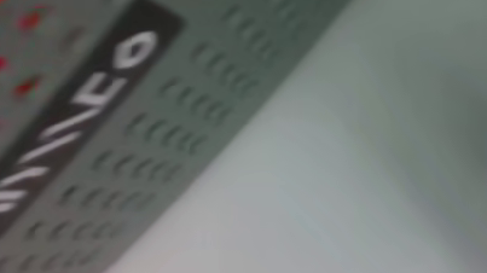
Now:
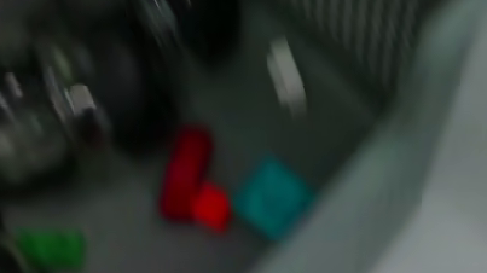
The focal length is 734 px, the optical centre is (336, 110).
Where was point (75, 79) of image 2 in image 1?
out of view
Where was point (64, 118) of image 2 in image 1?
out of view
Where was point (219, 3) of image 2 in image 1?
out of view
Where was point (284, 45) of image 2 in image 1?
out of view
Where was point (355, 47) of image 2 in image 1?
out of view
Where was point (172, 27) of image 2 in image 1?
out of view
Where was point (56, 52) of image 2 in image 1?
out of view
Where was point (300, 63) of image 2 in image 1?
out of view
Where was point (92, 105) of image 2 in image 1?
out of view
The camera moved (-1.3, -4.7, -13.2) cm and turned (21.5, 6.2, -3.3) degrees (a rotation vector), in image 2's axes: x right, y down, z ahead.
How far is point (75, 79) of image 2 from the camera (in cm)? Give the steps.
In image 1: out of view, so can't triangulate
Estimated depth ≈ 34.6 cm
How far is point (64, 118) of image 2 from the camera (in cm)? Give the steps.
In image 1: out of view, so can't triangulate
Estimated depth ≈ 35.2 cm
